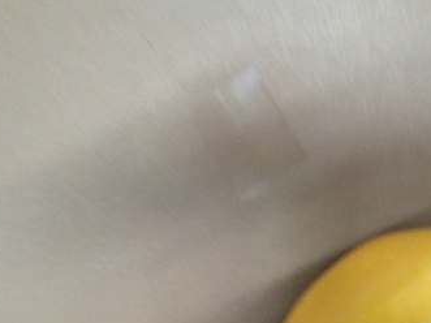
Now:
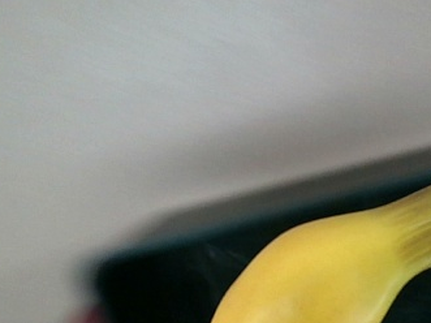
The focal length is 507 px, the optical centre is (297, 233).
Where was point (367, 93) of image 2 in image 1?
out of view
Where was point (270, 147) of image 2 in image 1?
out of view
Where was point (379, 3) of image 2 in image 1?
out of view
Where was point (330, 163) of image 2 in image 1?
out of view
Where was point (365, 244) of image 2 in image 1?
moved
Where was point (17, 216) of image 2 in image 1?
out of view
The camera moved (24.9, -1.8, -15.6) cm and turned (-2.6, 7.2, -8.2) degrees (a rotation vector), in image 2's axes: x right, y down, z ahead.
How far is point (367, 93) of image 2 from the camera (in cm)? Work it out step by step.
In image 1: out of view, so can't triangulate
Depth by eye ~ 30.7 cm
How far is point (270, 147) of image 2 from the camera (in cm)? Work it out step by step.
In image 1: out of view, so can't triangulate
Depth by eye ~ 31.1 cm
